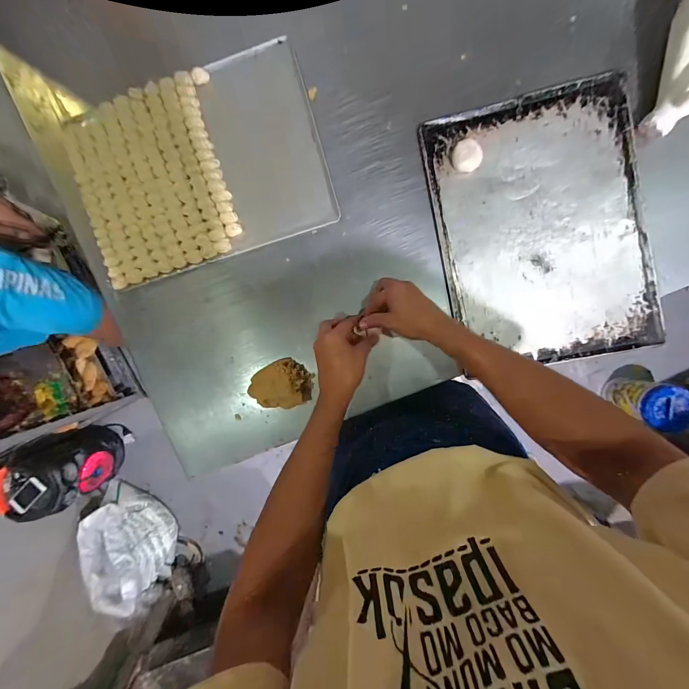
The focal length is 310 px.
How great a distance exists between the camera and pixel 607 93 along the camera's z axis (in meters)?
0.529

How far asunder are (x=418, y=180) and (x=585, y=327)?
40.4 centimetres

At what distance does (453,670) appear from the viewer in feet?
0.631

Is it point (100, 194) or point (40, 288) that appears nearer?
point (100, 194)

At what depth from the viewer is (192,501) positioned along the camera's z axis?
1.710 m

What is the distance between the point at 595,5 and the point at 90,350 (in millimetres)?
2049

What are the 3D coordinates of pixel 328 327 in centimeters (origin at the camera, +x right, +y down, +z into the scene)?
(-2.9, -3.0, 55.0)

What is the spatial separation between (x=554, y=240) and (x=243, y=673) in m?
0.712

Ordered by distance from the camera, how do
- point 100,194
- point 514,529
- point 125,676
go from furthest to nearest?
point 125,676
point 100,194
point 514,529

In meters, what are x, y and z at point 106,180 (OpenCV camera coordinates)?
(-0.461, -0.317, 0.603)

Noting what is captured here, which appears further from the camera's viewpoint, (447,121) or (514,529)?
(447,121)

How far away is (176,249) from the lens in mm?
609

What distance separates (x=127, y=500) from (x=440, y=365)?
6.092ft

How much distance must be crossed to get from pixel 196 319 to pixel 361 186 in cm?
42.1

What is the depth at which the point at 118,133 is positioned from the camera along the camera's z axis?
60.2cm

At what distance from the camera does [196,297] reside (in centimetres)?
63.5

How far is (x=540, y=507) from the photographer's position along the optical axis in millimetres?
276

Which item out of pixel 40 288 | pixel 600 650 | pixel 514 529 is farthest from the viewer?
pixel 40 288

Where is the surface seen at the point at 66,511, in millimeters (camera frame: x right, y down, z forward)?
(-1255, 754, 1408)

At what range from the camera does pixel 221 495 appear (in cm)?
176.7

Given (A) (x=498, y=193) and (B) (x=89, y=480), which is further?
(B) (x=89, y=480)

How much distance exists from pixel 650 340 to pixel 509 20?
0.607 m

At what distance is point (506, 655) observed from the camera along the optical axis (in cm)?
18.1
